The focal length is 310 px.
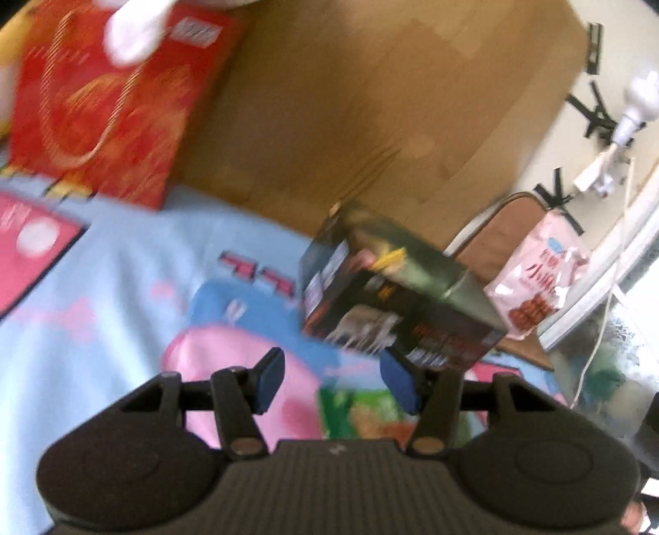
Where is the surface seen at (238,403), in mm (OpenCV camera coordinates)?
(-27, 32, 75)

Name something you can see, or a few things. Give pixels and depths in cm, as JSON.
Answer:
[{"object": "dark snack box", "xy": [395, 296], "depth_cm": 23.0}, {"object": "wooden headboard", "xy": [370, 103], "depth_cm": 31.0}, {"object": "pink snack bag", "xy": [535, 280], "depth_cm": 42.0}, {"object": "cartoon bedsheet", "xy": [123, 268], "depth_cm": 18.7}, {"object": "red box", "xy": [111, 107], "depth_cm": 17.0}, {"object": "brown cushion", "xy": [498, 243], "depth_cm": 46.9}]

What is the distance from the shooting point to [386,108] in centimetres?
31.6

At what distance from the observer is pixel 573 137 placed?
35.6 centimetres

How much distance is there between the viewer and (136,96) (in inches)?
6.81

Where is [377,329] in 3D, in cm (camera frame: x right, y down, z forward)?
(3.2, 3.8, 24.9)

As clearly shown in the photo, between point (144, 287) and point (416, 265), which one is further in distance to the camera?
point (416, 265)

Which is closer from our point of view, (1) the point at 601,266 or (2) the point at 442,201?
(2) the point at 442,201

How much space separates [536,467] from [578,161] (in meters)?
0.574

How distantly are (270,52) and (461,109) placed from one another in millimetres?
235

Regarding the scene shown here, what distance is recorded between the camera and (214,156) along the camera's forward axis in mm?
325

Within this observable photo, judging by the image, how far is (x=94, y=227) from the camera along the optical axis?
192 millimetres

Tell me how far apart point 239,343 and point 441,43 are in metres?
0.372

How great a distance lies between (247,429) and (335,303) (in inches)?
6.55

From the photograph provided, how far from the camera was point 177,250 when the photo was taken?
0.233 meters

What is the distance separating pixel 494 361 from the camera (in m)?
0.399

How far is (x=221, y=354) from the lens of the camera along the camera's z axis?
0.190m

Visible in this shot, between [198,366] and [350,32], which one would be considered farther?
[350,32]
